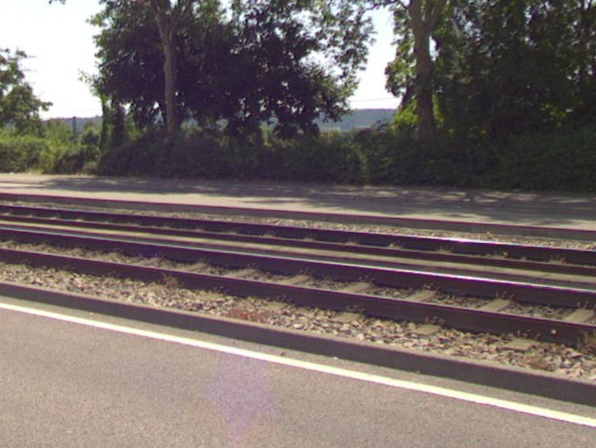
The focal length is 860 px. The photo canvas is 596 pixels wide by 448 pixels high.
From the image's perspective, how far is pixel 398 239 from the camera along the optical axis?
39.8 feet

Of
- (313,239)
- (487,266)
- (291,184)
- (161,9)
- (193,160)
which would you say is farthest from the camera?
(161,9)

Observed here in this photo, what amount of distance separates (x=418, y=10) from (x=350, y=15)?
4.53 m

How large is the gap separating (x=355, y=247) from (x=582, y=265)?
248cm

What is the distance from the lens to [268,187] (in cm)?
2690

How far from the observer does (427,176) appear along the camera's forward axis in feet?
83.1

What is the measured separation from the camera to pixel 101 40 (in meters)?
33.6

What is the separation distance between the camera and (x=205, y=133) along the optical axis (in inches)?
1366

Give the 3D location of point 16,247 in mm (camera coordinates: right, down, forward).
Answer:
(-3761, 349, 11212)

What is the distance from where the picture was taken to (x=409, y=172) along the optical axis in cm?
2570

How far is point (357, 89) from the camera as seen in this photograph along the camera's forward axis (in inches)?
1239

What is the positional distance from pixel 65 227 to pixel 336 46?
1704cm

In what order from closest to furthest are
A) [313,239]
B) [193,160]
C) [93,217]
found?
[313,239] → [93,217] → [193,160]

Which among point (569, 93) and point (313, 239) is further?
point (569, 93)

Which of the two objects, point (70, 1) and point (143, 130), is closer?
point (70, 1)

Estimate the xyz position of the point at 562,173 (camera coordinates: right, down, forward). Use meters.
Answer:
(6.64, -1.34, 23.80)

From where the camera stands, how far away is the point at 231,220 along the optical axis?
14.5 meters

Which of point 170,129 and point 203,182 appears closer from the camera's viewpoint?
point 203,182

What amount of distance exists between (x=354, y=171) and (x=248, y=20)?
24.8 feet

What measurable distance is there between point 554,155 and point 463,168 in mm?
2471

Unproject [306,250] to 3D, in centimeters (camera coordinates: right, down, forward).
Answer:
(7, 30, 1072)

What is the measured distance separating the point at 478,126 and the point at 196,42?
33.8ft

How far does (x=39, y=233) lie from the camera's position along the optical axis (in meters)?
11.6
